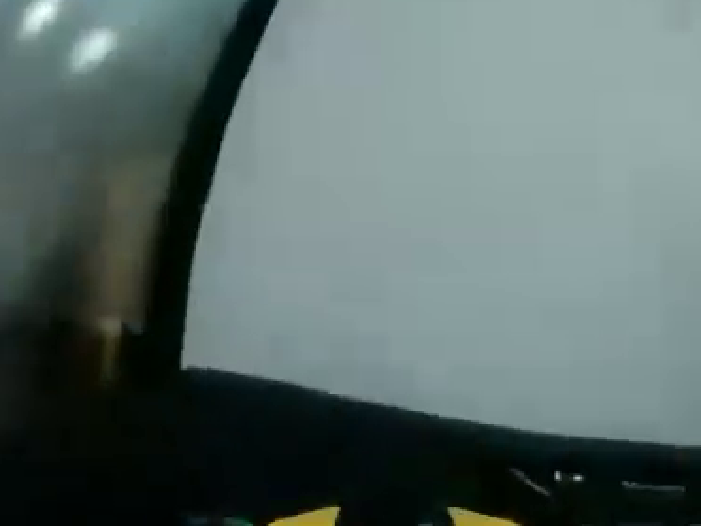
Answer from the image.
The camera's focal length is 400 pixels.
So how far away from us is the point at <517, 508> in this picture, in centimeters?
23 centimeters

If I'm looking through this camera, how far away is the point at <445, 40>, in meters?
0.63 meters

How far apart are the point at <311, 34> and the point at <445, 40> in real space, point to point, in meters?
0.25 meters

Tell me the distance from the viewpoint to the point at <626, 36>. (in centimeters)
57 centimeters

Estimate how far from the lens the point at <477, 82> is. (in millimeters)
616 millimeters

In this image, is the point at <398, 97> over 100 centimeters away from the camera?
no

